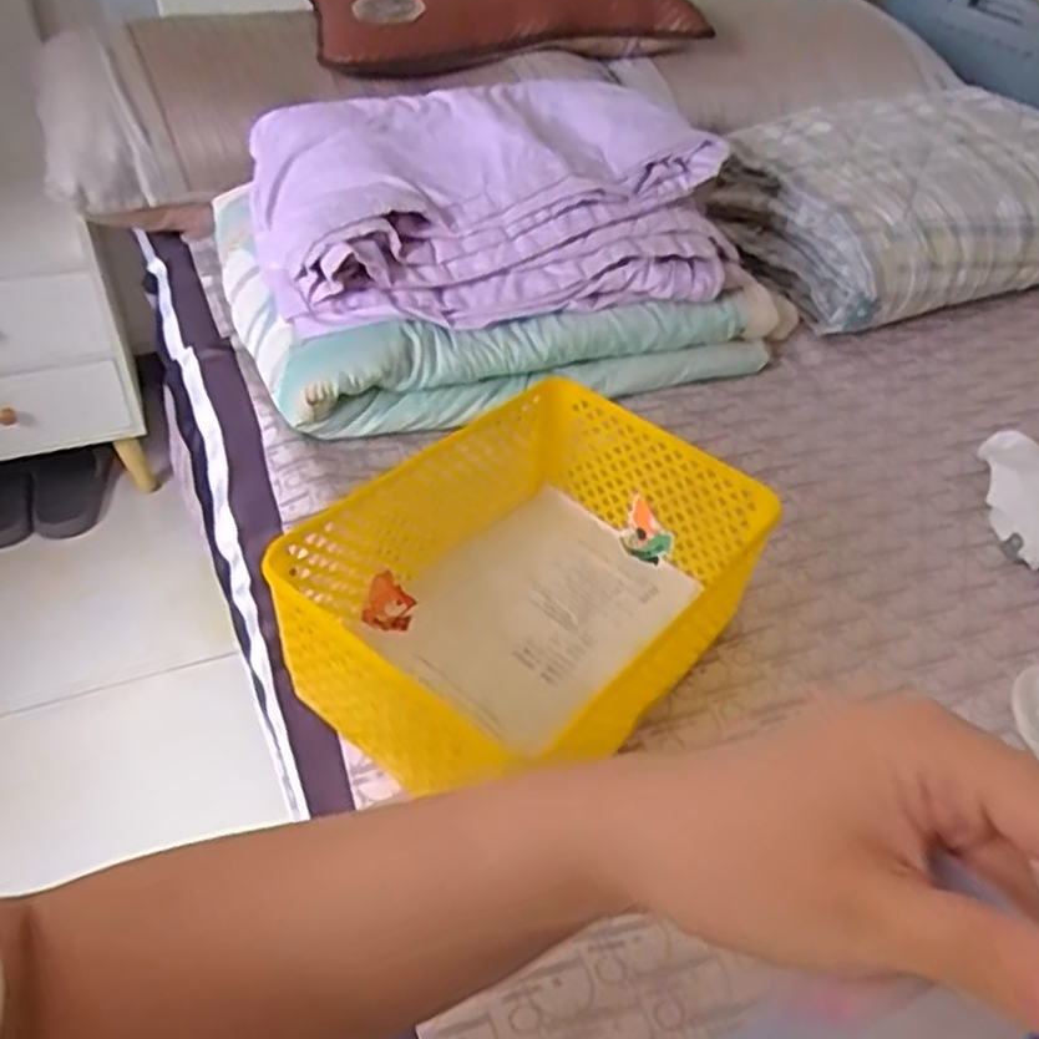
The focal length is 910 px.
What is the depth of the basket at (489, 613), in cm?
59.5
